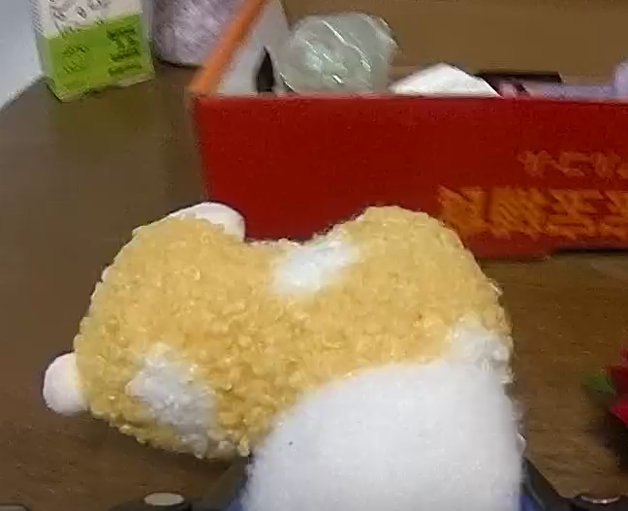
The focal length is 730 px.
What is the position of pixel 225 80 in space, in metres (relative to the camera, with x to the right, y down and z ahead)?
(-0.037, -0.071, 0.289)

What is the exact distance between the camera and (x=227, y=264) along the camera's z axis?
6.03 inches

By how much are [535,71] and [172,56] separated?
0.26 m

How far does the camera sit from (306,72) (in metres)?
0.38

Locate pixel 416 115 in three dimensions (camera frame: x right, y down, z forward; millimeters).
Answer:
(35, -48, 246)

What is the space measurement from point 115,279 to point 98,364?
0.02m

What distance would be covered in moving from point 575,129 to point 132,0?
34.7cm

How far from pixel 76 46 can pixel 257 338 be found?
0.40 meters

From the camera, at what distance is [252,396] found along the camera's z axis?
0.14 m

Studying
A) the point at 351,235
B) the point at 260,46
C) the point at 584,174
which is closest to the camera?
the point at 351,235

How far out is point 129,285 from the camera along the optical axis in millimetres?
157

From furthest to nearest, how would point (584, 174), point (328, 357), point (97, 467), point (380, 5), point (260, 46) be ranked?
point (380, 5) > point (260, 46) > point (584, 174) > point (97, 467) > point (328, 357)

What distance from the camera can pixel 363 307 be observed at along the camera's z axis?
139mm

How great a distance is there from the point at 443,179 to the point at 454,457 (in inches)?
6.27

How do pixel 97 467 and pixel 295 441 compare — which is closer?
pixel 295 441

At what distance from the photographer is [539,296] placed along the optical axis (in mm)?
261

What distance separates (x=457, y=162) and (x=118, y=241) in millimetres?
154

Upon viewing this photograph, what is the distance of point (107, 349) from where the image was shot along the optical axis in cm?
15.4

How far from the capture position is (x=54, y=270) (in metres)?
0.30

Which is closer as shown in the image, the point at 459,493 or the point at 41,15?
the point at 459,493

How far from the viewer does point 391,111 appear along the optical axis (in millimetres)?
246

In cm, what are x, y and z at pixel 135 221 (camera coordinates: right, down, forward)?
(-8.3, -1.6, 32.9)
